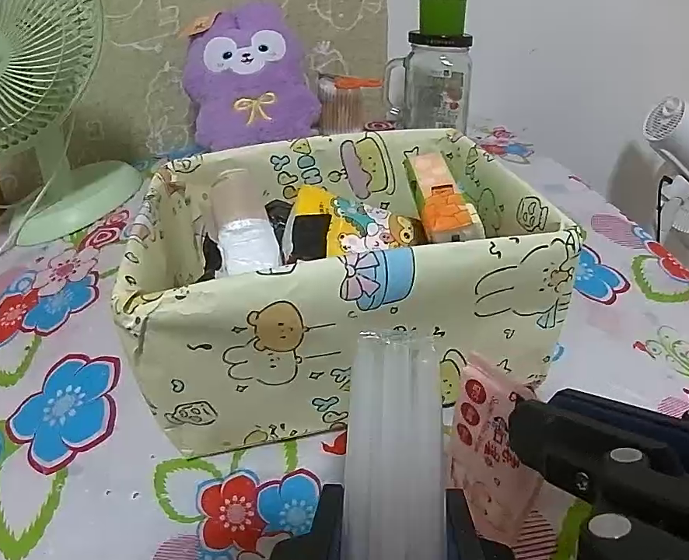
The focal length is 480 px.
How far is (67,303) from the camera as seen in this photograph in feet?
1.114

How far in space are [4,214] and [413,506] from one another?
2.191 feet

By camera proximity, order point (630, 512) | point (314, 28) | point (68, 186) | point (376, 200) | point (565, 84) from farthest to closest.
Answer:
1. point (565, 84)
2. point (314, 28)
3. point (68, 186)
4. point (376, 200)
5. point (630, 512)

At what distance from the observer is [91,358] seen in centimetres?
28.6

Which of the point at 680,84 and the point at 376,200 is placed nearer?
the point at 376,200

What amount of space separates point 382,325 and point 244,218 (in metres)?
0.087

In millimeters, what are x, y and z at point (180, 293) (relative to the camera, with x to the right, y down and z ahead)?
(-57, 3, 159)

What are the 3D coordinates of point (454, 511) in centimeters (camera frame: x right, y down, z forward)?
(2.5, 5.3, 9.9)

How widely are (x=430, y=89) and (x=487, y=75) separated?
0.639 ft

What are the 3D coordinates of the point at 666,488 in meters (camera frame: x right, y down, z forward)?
(0.057, 0.034, 0.064)

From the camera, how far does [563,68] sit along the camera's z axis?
65.0cm

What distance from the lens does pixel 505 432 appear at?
0.135 metres

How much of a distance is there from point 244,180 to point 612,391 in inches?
9.07

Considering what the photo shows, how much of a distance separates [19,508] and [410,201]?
0.306 meters

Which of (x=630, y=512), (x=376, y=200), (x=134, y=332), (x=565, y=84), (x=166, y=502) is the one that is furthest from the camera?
(x=565, y=84)

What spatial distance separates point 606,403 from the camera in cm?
11.0

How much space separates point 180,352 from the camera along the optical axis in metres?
0.169

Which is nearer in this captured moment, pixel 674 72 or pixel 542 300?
pixel 542 300

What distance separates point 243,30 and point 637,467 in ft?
1.831

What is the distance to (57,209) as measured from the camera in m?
0.447

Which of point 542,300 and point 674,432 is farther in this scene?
point 542,300

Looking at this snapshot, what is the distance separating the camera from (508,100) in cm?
67.0

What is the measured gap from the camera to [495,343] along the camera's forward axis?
210mm
